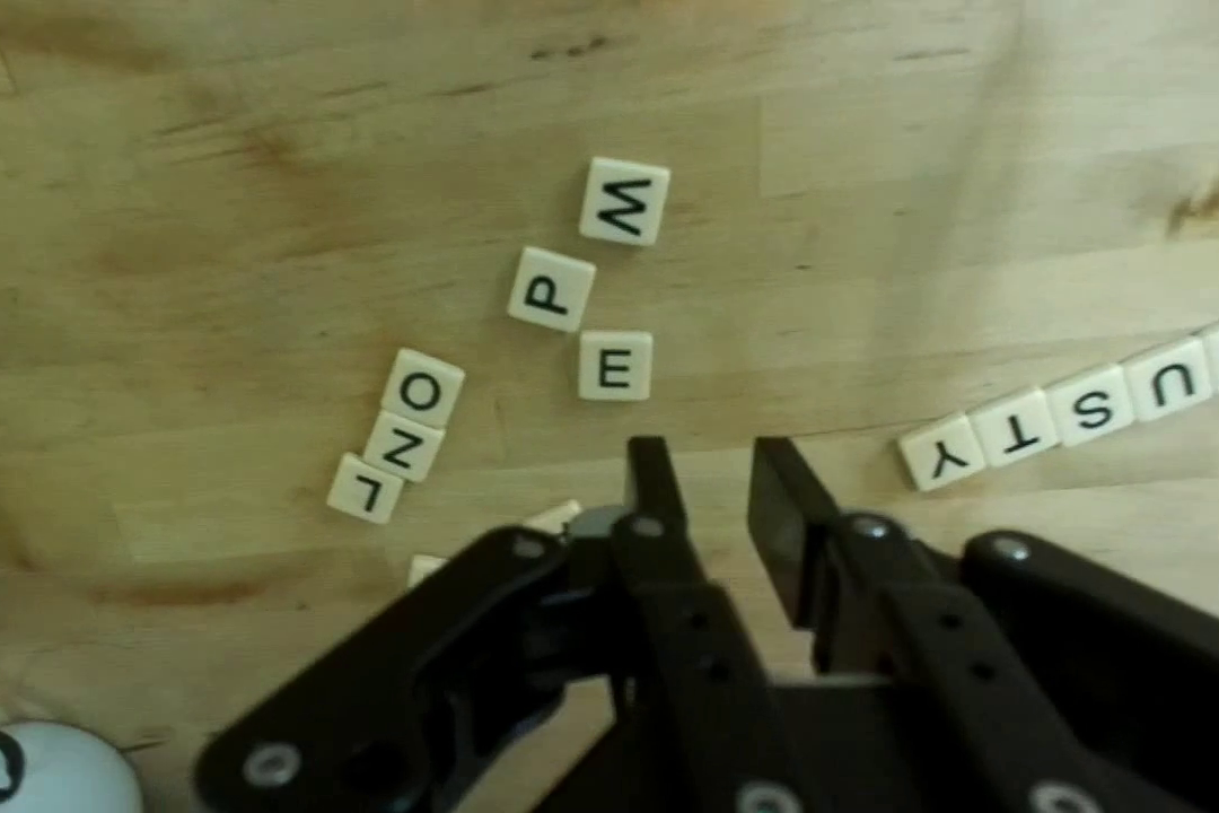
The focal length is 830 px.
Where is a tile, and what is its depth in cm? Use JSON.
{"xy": [626, 188], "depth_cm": 19.7}
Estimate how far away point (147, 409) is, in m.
0.235
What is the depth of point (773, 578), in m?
0.152
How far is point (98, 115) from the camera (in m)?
0.198
